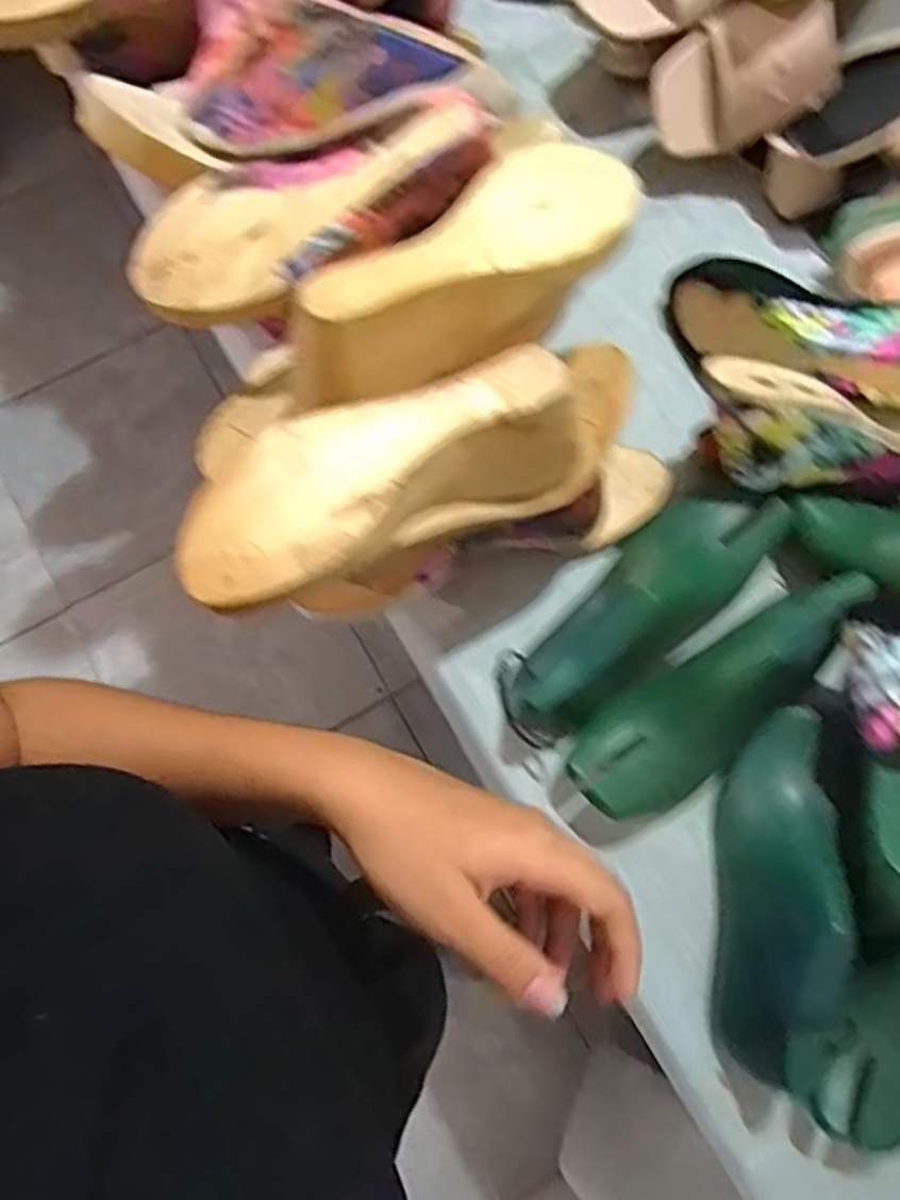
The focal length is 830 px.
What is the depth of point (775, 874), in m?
0.486
